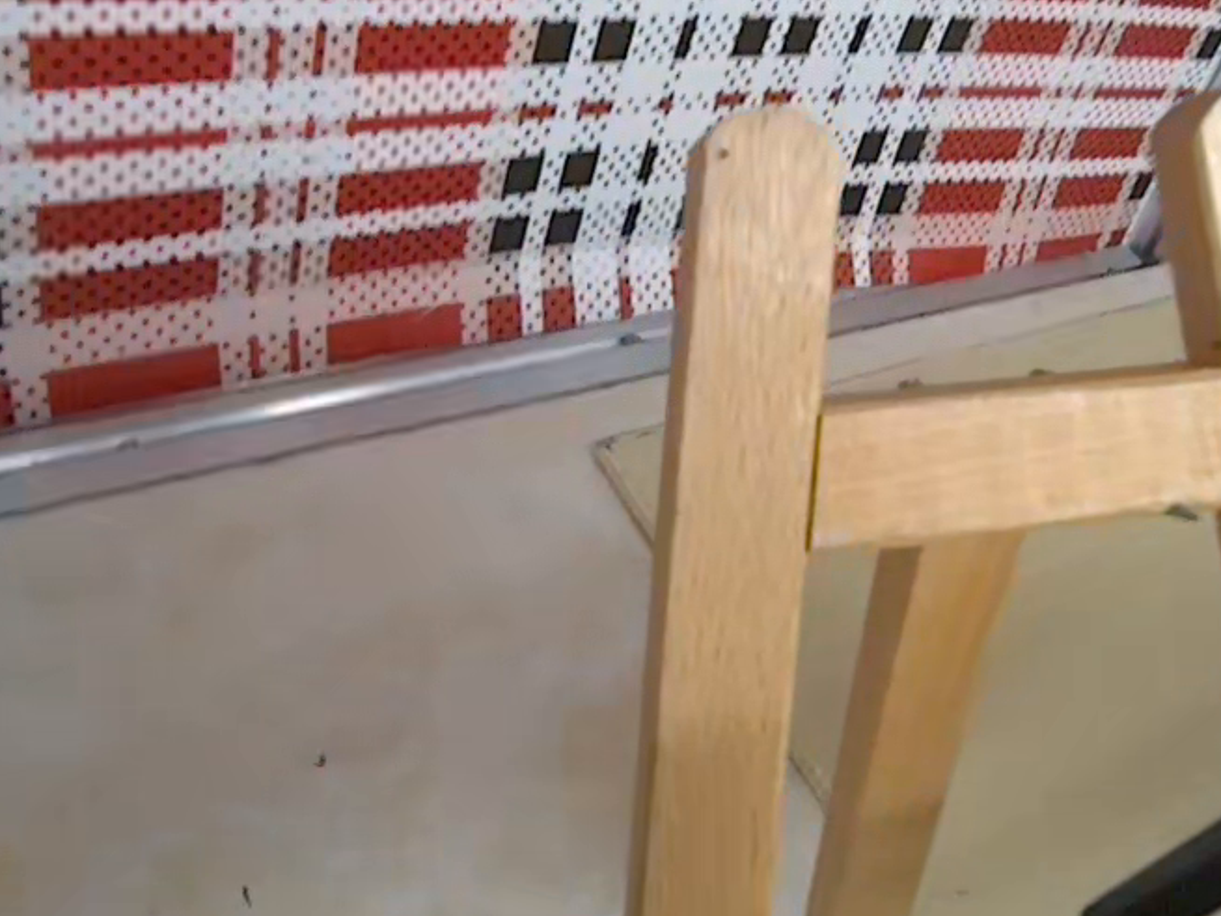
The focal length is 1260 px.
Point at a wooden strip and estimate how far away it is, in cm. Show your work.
Position in the image: (1059, 450)
Edge pixels: (1021, 382), (1035, 525)
Apparent size = sqrt((1035 - 1021)^2 + (525 - 382)^2) = 144 px
Real size ≈ 1.8 cm
Depth = focal length * real size / apparent size = 1260 * 1.8 / 144 = 15.8 cm
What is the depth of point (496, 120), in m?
0.561
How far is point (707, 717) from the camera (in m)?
0.163
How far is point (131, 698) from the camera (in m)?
0.420
